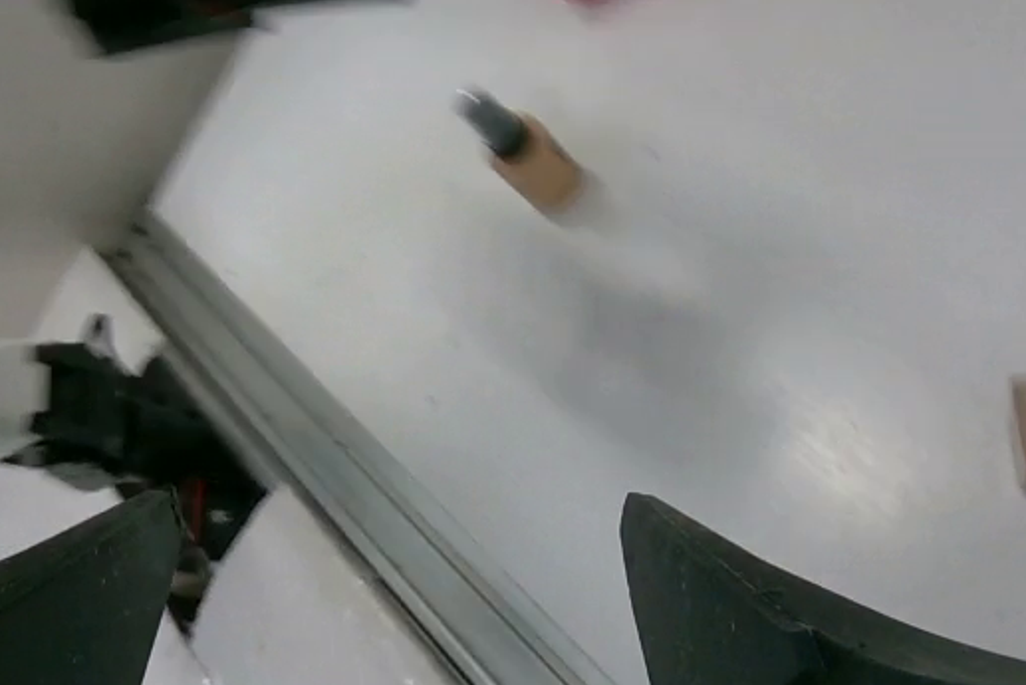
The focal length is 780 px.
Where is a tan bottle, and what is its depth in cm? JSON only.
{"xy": [530, 159], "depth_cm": 43.1}
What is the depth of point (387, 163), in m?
0.573
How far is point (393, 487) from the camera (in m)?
0.502
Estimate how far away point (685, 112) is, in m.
0.443
